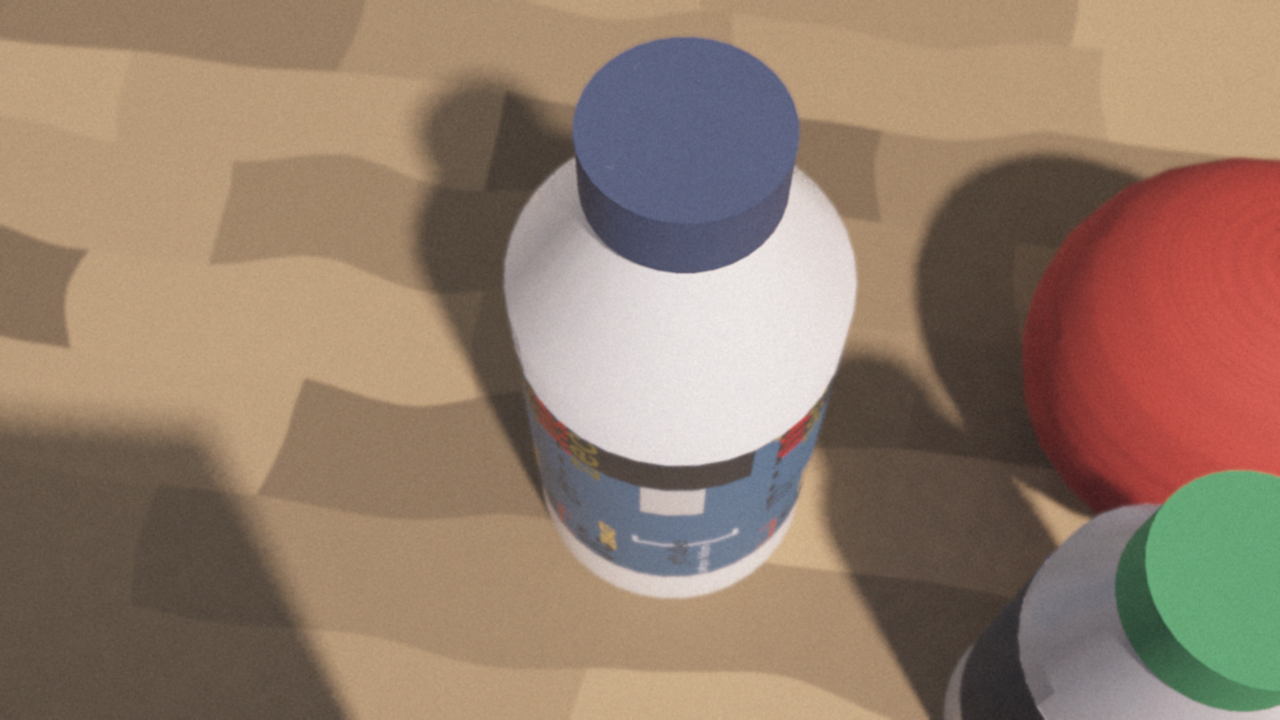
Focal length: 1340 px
What is the distance between the camera and the bottle seen at (678, 318)?

7.4 in.

Depth of point (603, 500) from the viewer?

9.3 in.

How far apart are the bottle seen at (678, 318) and point (841, 653) in real space, point to point?

4.5 in.

